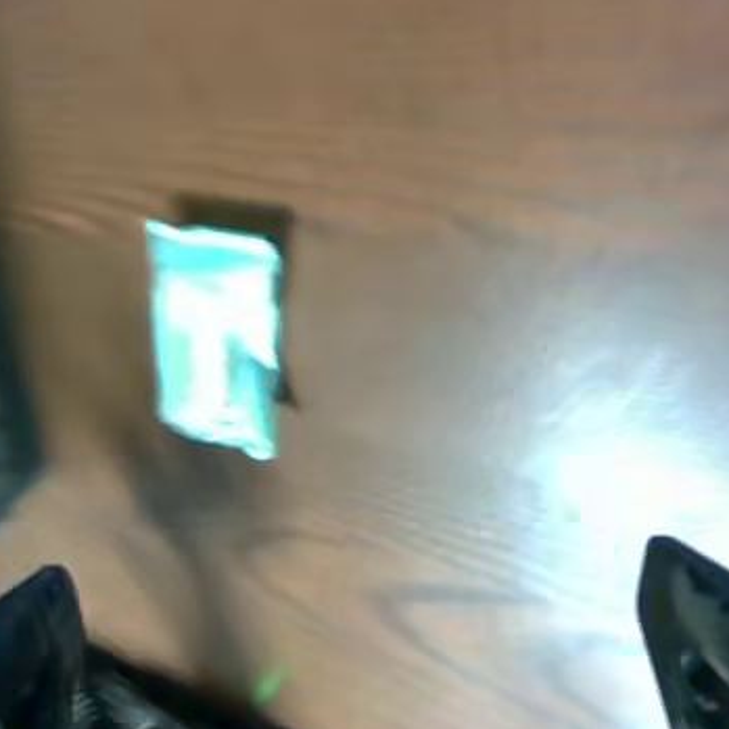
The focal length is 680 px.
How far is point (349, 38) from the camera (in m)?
0.293
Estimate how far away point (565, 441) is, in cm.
30.1
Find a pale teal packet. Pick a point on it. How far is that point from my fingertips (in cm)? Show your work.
Where the fingertips would meet: pixel (339, 609), depth ≈ 9.5 cm
Pale teal packet: pixel (214, 266), depth ≈ 35.1 cm
Forward = object depth − fingertip depth = 35.1 − 9.5 = 25.6 cm
Right of the fingertips ≈ -6.5 cm
Down from the fingertips ≈ -8.4 cm
Straight-line distance = √(forward² + right² + down²) = √(25.6² + (-6.5)² + (-8.4)²) = 27.7 cm
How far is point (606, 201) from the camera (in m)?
0.256
